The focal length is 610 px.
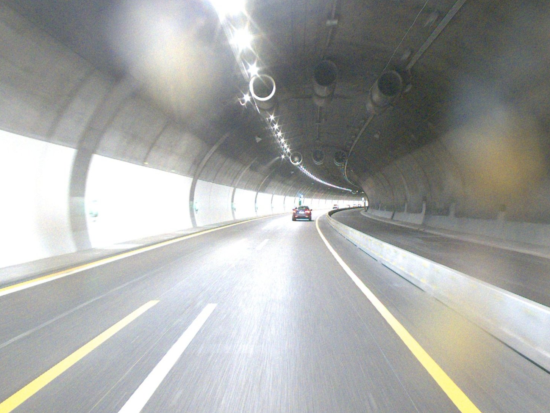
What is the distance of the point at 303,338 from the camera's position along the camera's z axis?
6929 millimetres

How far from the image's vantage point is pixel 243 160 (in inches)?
2168

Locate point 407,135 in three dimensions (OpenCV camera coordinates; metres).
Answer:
(9.22, -4.75, 42.34)

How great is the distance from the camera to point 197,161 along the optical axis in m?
37.6

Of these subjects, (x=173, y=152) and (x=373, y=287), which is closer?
(x=373, y=287)

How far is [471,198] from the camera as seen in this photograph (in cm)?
3470

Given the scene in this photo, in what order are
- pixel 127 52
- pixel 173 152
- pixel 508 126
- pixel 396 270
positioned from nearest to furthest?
1. pixel 396 270
2. pixel 127 52
3. pixel 508 126
4. pixel 173 152

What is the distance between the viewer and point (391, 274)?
13.6 meters

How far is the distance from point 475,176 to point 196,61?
58.8ft

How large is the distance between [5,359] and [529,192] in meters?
23.9

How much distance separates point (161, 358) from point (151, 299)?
395 cm

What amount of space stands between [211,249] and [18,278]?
8966 millimetres

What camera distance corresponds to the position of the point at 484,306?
25.9 feet

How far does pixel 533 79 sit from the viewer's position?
20.4 meters

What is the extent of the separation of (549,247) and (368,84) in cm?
1549

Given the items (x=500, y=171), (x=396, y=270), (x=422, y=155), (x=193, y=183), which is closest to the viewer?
(x=396, y=270)

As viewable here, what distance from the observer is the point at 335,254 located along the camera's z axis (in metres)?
18.8

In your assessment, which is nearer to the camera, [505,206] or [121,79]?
[121,79]

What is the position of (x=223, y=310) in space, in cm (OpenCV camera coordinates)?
(-74, 142, 882)

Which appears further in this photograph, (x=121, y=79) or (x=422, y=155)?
(x=422, y=155)

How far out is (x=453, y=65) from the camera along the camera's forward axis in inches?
964

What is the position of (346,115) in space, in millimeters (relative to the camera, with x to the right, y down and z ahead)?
(5460, -6640, 46806)

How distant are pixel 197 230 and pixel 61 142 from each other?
55.7 feet
